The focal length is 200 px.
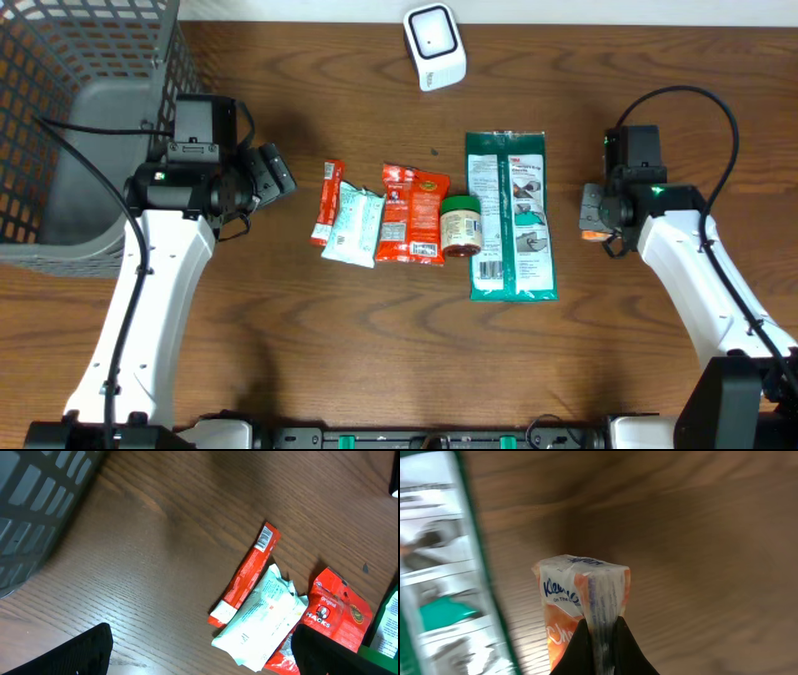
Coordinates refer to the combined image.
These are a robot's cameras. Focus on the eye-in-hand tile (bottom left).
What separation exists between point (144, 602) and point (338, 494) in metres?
0.32

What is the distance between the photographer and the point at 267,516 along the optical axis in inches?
11.06

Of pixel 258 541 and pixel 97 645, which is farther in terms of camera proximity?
pixel 258 541

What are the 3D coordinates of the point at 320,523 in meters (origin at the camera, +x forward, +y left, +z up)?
(0.297, -0.178, 0.059)

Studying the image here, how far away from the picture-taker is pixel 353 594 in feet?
0.98

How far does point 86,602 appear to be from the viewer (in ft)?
0.80

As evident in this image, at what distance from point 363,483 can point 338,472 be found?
0.05m

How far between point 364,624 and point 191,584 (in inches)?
9.93

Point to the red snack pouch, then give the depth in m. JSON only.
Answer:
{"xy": [339, 609], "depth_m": 0.273}

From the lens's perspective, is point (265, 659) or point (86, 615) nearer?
point (86, 615)

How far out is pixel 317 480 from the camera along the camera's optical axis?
11.56 inches

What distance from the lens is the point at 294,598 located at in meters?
0.27

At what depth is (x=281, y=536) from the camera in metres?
0.29

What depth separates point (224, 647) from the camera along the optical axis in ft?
0.87

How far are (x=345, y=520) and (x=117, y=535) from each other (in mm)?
330

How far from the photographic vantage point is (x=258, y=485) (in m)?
0.28

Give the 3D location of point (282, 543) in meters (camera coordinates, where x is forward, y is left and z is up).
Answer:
(0.287, -0.117, 0.028)

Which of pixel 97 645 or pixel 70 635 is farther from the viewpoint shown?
pixel 70 635
